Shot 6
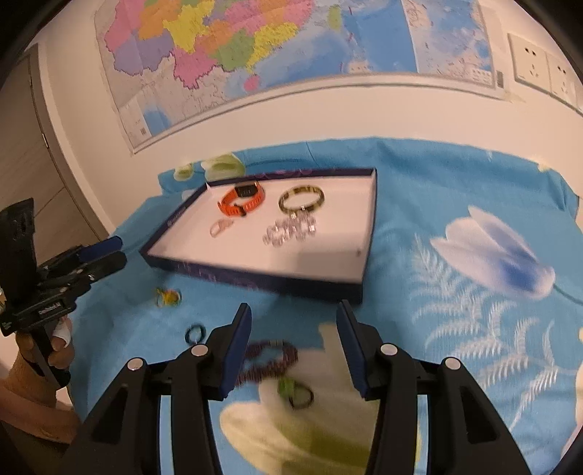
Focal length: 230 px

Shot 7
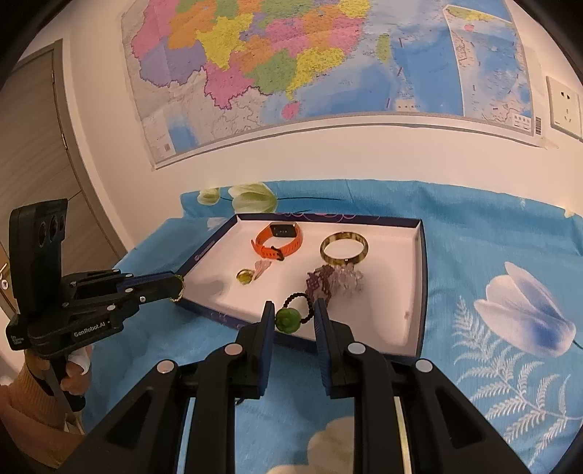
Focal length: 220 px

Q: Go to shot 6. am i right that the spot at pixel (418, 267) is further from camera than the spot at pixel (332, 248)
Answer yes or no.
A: No.
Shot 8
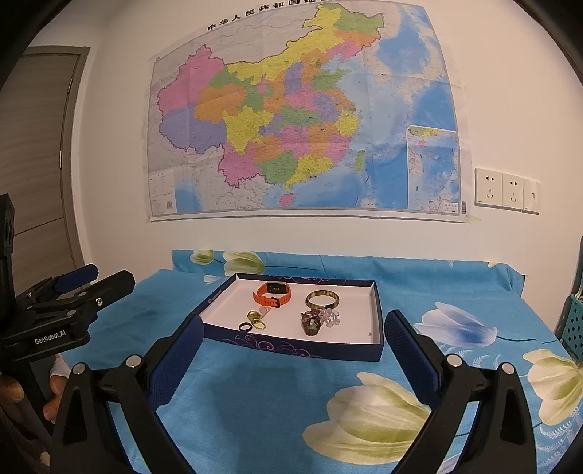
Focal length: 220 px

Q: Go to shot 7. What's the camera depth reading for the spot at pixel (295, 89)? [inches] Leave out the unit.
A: 11.5
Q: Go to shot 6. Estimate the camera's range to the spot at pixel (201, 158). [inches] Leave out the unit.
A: 19.4
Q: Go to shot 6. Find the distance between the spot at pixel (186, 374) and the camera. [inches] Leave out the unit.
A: 2.3
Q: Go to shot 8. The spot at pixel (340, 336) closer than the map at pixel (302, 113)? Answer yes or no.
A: Yes.
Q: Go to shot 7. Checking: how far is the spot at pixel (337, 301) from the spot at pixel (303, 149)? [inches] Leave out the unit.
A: 10.6
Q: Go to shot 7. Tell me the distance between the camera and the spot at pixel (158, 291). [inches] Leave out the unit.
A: 6.3
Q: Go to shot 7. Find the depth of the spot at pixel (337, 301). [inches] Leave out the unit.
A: 8.8
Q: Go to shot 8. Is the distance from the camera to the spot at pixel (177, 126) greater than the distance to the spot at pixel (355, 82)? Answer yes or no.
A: Yes.
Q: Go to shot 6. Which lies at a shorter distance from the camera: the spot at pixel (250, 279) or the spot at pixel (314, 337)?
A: spot at pixel (314, 337)
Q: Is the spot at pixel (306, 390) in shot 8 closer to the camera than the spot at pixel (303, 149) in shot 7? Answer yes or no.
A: Yes.
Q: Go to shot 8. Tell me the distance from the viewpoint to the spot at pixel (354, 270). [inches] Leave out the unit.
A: 19.3
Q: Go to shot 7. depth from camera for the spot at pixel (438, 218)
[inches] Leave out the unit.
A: 11.5
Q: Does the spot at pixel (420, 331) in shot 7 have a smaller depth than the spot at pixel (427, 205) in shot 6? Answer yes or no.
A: Yes.
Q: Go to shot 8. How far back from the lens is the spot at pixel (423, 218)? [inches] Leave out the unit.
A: 17.1
